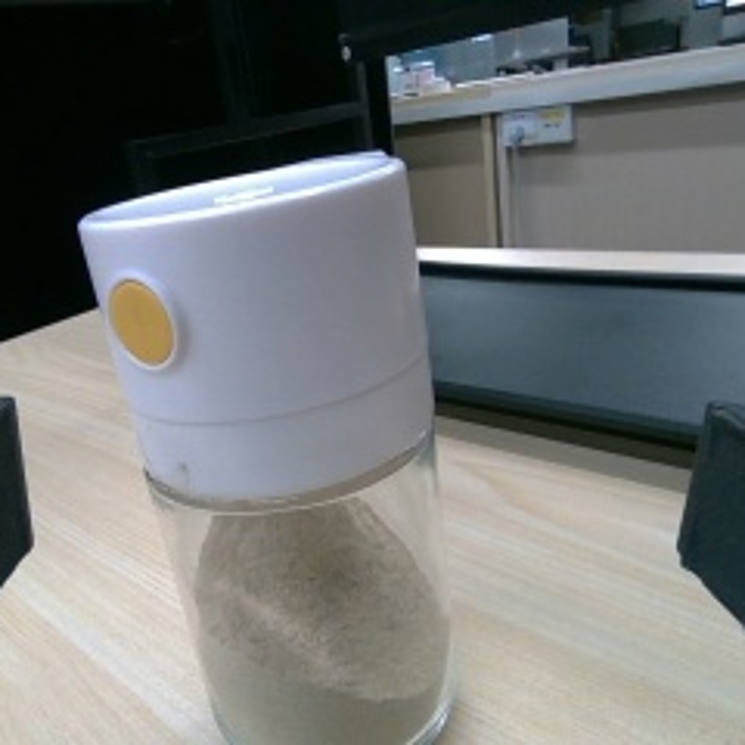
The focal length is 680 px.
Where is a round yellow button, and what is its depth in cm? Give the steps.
Location: (141, 318)
Opposite edges: (121, 282), (160, 360)
Apparent span = √((160 − 121)² + (360 − 282)²) = 87 px
Real span ≈ 1.4 cm
Distance from the camera = focal length × real span ÷ apparent span = 680 × 1.4 ÷ 87 = 10.9 cm
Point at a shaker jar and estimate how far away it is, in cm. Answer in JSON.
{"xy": [252, 268], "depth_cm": 10.1}
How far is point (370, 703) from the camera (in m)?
0.134
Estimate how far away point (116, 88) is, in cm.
148.8
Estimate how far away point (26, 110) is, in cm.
134.5
